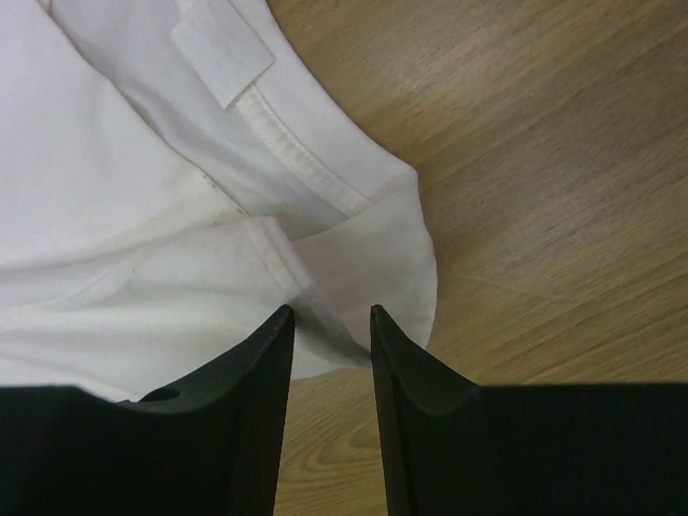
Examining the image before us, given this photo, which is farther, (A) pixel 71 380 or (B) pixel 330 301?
(A) pixel 71 380

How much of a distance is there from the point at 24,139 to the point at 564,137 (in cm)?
21.4

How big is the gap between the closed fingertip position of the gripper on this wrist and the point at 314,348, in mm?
35

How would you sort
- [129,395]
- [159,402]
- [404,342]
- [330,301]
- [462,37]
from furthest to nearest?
[129,395] > [330,301] > [462,37] > [404,342] > [159,402]

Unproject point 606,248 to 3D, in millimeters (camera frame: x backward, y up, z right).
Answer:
(-160, 4, 100)

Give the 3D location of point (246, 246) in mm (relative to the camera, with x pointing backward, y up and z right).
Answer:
(-164, 5, -39)

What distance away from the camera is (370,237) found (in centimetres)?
16.8

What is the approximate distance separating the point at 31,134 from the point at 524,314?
0.710ft

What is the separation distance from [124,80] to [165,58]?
0.019 metres

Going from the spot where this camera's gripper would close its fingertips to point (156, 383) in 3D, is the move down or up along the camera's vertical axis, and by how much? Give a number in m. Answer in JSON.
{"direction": "down", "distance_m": 0.038}

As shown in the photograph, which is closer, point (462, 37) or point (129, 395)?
point (462, 37)

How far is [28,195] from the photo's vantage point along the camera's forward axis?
0.180m

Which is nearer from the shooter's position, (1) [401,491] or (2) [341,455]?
(1) [401,491]

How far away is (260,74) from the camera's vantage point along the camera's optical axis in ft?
0.514

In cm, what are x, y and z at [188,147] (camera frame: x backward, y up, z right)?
(-16.8, 4.5, -6.3)

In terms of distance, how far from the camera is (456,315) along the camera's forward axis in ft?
0.577

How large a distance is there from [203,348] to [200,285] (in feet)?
0.110

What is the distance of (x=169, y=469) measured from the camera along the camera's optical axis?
0.177 ft

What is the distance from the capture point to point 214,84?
0.160 m

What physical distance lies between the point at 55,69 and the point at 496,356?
0.213m

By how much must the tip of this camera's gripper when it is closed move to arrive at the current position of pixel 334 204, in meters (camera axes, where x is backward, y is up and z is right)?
(-0.019, 0.042, 0.001)

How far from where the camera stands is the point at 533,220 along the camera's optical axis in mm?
160

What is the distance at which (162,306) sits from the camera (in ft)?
0.600

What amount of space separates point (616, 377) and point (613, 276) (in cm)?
4.6

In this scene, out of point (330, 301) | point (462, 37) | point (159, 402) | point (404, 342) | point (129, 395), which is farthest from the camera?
point (129, 395)

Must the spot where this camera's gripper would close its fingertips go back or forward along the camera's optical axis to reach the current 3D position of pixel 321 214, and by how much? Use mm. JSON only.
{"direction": "forward", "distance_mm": 21}

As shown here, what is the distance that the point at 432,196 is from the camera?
0.162m
